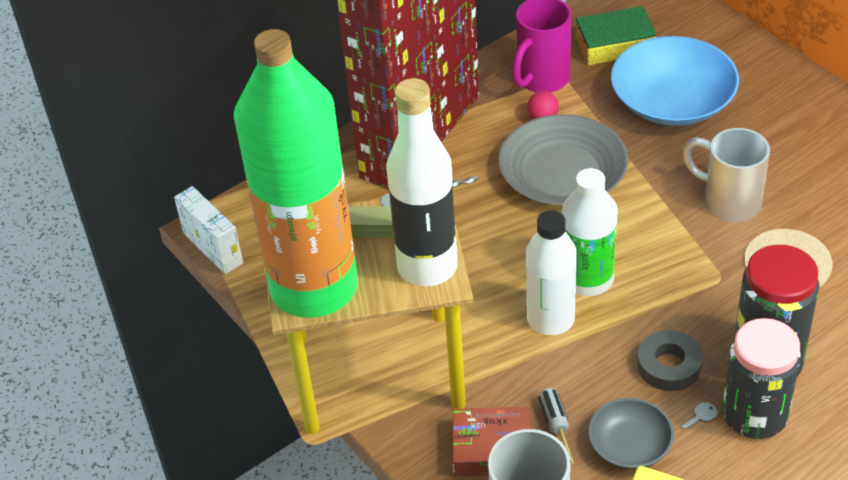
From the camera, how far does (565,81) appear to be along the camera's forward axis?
6.405 feet

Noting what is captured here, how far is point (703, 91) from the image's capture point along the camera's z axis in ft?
6.326

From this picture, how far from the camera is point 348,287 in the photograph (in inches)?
57.97

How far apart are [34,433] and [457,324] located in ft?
4.894

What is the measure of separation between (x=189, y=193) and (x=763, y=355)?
0.689 m

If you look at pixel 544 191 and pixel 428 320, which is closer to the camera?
pixel 428 320

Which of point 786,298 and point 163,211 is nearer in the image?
point 786,298

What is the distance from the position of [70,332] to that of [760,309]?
1745mm

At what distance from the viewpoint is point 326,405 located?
163.5cm

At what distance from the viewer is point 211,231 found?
1.730 meters

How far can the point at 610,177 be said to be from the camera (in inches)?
71.70

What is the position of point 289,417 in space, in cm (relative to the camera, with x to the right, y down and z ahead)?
(-23.7, 31.3, 268.3)

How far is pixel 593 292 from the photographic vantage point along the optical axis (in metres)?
1.712

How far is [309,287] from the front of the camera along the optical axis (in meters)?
1.441

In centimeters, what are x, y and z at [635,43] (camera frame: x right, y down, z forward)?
(27.4, -25.4, 196.8)

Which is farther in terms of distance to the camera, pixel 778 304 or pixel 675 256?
pixel 675 256

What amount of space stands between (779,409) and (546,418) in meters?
0.238
